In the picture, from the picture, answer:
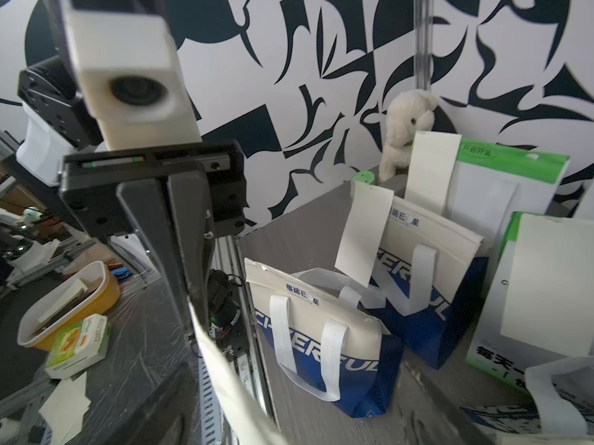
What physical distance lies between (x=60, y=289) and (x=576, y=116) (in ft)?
4.38

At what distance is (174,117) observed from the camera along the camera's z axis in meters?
0.12

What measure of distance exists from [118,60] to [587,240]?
355 millimetres

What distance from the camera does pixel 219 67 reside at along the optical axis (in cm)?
62.3

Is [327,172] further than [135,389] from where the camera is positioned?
Yes

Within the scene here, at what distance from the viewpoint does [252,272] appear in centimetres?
35.7

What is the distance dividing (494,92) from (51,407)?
123.5 centimetres

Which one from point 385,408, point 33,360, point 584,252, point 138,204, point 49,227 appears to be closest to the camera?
point 138,204

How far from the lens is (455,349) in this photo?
42.8 cm

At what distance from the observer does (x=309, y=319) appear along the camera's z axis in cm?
32.7

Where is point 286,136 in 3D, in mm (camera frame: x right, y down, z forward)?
(-31, -235, 767)

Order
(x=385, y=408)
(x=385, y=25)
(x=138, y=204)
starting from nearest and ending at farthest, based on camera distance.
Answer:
1. (x=138, y=204)
2. (x=385, y=408)
3. (x=385, y=25)

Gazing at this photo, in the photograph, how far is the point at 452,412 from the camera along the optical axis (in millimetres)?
65

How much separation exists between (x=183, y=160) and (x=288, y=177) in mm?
687

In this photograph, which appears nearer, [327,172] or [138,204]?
[138,204]

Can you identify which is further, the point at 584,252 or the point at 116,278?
the point at 116,278

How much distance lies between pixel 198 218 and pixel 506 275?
0.33 m

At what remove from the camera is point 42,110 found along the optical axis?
0.25 metres

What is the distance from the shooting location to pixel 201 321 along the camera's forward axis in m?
0.14

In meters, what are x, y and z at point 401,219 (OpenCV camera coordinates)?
(0.143, -0.004, 0.349)

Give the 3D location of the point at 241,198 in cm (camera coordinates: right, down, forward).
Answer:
(-4.1, -1.7, 19.5)

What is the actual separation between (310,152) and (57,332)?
83.0 centimetres

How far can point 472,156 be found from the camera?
37.4 centimetres
